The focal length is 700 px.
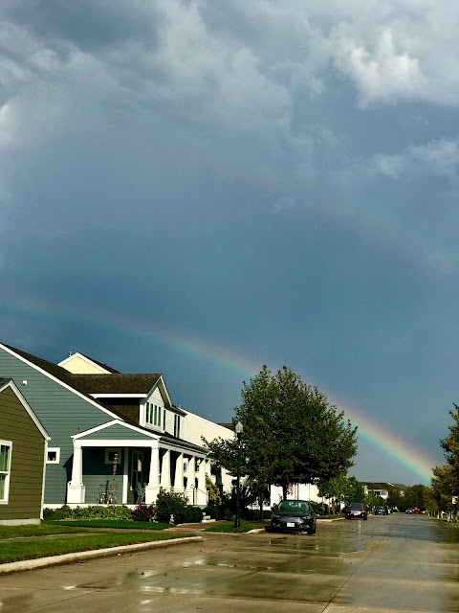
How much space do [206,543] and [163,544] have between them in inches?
96.4

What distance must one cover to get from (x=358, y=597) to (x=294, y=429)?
32.8 meters

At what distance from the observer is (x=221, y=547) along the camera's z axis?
21.6 m

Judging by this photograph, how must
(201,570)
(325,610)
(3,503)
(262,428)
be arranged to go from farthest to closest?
(262,428), (3,503), (201,570), (325,610)

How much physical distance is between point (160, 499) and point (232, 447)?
10.3m

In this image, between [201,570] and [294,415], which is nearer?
[201,570]

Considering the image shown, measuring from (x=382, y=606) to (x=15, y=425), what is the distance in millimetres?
20057

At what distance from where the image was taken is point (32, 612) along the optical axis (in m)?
8.89

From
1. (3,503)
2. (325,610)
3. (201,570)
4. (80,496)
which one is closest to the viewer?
(325,610)

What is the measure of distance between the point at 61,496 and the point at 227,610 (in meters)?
29.3

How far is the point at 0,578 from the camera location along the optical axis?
12117 mm

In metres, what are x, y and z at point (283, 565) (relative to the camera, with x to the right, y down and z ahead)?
(1.23, 5.90, 16.03)

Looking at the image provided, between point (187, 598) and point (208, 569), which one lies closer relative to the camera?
point (187, 598)

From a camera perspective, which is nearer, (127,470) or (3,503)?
(3,503)

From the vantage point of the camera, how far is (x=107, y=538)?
65.7ft

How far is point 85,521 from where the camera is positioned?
29.3 meters

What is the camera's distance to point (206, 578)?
43.0ft

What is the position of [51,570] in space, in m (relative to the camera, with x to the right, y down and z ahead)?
(-3.50, 5.17, 13.78)

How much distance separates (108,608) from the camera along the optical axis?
9.37 meters

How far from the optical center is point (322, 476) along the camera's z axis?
46.1 m

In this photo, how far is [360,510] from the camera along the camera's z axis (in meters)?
73.7

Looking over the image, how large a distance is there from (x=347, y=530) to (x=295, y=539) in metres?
15.0

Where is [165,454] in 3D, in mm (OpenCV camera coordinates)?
(-3527, 8193, 38969)
